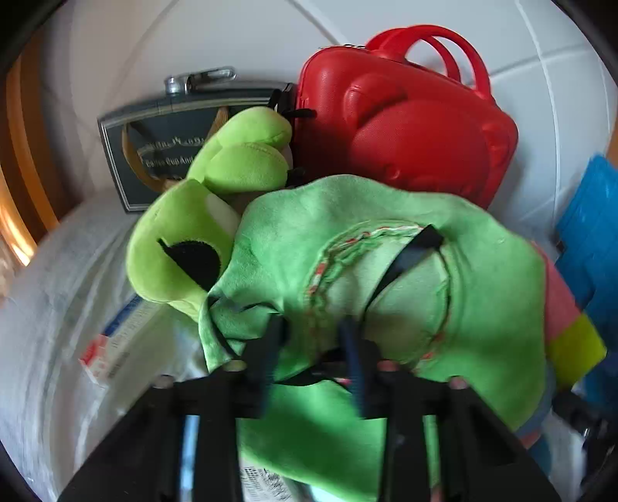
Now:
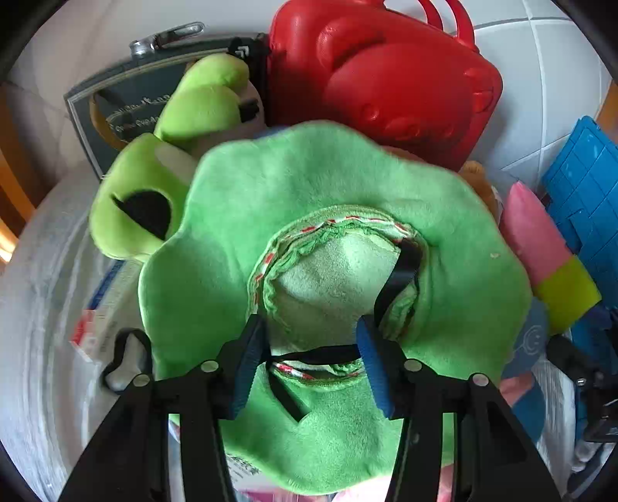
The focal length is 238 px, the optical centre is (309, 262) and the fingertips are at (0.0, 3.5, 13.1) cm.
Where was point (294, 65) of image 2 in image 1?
[321, 122]
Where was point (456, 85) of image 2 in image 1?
[473, 141]
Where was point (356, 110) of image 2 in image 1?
[379, 169]
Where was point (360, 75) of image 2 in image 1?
[383, 133]
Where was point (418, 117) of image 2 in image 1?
[438, 175]
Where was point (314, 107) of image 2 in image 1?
[340, 164]
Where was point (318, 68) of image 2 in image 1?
[343, 126]
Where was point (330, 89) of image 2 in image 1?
[355, 147]
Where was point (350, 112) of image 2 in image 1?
[374, 171]
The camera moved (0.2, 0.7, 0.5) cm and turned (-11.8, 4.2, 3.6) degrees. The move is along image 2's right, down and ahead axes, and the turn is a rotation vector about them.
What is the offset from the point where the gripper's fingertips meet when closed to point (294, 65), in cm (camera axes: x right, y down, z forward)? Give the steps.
Same point in image 1: (321, 122)
Lens distortion: too large to triangulate
Estimated depth ~ 15.4 cm
Right of the camera ~ -1.3 cm
Down from the camera ~ -17.2 cm
From the fingertips = (right, down, depth) - fingertips = (-1.3, -17.2, 15.4) - (0.0, 3.5, 13.1) = (-1.3, -20.7, 2.3) cm
Between the fingers? no
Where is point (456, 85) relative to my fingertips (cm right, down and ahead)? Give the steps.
Same point in image 1: (473, 141)
Lens distortion: too large to triangulate
Estimated depth ~ 14.9 cm
Right of the camera ~ 14.4 cm
Down from the camera ~ -17.3 cm
From the fingertips = (right, down, depth) - fingertips = (14.4, -17.3, 14.9) - (0.0, 3.5, 13.1) = (14.4, -20.8, 1.8) cm
Between the fingers? no
